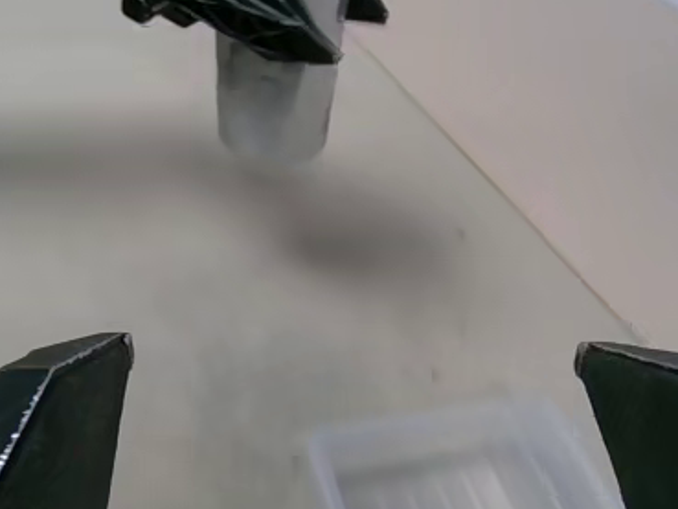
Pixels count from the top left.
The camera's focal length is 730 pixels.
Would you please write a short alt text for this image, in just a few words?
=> Blurry robot gripper view of a pale surface
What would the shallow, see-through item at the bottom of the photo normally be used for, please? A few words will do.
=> Holding or storing small items
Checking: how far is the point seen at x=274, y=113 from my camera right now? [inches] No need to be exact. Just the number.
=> 13
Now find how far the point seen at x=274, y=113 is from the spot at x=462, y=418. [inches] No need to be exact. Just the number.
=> 6
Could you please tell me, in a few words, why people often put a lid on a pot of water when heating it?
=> To make it boil faster
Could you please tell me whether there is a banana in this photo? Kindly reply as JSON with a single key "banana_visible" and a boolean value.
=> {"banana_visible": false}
